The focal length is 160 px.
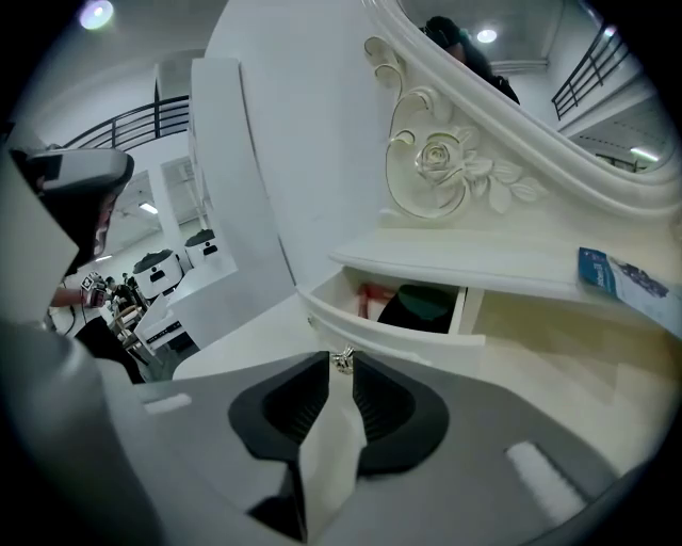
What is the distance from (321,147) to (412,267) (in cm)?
40.4

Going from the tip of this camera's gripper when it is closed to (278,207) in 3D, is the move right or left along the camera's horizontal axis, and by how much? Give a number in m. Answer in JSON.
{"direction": "left", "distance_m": 0.272}

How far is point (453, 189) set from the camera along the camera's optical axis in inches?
6.52

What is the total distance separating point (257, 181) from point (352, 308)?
2.514 feet

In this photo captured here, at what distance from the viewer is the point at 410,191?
211mm

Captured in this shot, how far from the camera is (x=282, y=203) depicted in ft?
2.020

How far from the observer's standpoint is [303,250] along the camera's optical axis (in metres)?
0.659

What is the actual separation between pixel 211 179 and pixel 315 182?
50.5 cm

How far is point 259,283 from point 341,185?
24.77 inches

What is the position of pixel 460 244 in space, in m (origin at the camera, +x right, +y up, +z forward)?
(0.127, 0.029, 0.146)

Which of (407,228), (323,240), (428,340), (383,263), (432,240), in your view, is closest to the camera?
(428,340)

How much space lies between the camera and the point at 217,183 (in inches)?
21.18

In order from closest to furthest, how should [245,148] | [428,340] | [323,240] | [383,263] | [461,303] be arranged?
1. [428,340]
2. [461,303]
3. [383,263]
4. [323,240]
5. [245,148]

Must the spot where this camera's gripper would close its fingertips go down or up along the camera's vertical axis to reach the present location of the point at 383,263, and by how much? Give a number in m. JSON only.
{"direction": "up", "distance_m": 0.061}

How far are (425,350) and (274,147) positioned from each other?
2.373ft

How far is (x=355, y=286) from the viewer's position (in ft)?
0.729

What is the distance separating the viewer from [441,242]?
0.164 metres

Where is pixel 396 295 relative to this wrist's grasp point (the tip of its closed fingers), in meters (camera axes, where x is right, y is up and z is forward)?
(0.065, 0.028, 0.056)

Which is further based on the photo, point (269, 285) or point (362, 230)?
point (269, 285)

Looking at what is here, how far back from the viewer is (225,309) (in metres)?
0.656

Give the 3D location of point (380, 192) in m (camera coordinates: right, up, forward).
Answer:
(0.081, 0.162, 0.302)

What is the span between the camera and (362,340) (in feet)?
0.363

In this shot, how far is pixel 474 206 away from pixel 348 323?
0.208 metres

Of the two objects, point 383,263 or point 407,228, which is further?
point 407,228

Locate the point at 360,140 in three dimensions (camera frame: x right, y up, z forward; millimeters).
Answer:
(40, 271, 274)

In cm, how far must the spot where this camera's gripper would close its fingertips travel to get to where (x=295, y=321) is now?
15.7

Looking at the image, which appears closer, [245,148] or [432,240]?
[432,240]
